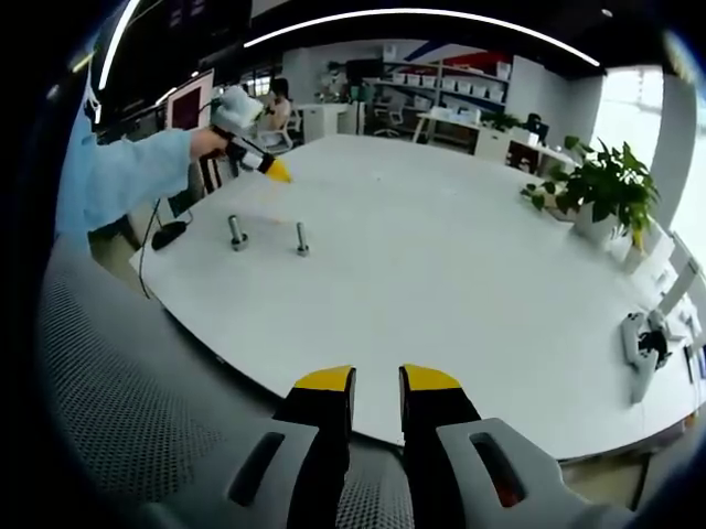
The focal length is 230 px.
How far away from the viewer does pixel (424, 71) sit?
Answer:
3.69 metres.
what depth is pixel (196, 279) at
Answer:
0.34 metres.
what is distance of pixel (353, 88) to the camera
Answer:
3.21 metres.
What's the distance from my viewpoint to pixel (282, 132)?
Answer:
2.02 metres.
